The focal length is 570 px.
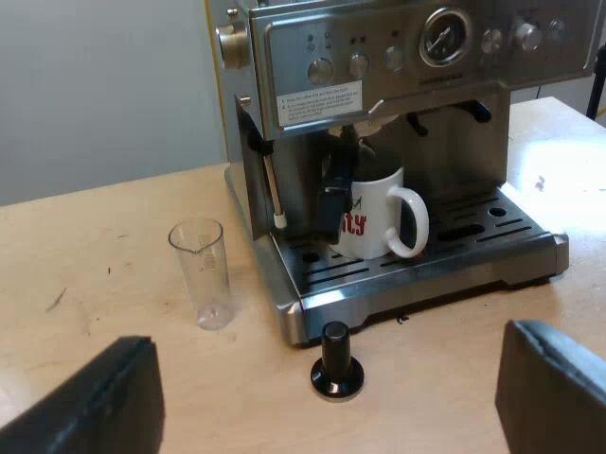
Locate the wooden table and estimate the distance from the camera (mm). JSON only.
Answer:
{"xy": [85, 246], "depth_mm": 732}

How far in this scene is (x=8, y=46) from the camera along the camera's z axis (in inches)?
40.32

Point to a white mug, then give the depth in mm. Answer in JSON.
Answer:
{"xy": [379, 213], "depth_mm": 559}

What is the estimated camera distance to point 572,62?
0.502m

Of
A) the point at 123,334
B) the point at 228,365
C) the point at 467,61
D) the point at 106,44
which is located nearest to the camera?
the point at 467,61

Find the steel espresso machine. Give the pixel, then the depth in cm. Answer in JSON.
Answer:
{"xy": [379, 57], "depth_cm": 44.2}

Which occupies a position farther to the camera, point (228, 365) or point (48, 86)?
point (48, 86)

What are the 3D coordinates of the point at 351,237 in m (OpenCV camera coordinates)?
(0.042, -0.004, 0.580)

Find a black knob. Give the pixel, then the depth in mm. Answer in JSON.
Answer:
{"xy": [336, 364], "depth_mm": 510}

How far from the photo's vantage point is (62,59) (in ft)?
3.487

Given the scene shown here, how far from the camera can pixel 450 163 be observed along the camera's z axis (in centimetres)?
66.2

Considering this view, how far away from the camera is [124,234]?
0.748m

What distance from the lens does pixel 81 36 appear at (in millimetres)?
1051

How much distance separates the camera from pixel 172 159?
124.3cm

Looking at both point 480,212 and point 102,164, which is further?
point 102,164

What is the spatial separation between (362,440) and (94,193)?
546mm

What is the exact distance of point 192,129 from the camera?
121.8 cm

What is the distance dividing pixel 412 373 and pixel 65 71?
0.884m

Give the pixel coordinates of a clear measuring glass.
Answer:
(204, 274)

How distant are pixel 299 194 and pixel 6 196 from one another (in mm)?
821

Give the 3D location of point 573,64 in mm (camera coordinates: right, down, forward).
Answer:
(228, -154, 504)

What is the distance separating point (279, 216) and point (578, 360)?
510 mm
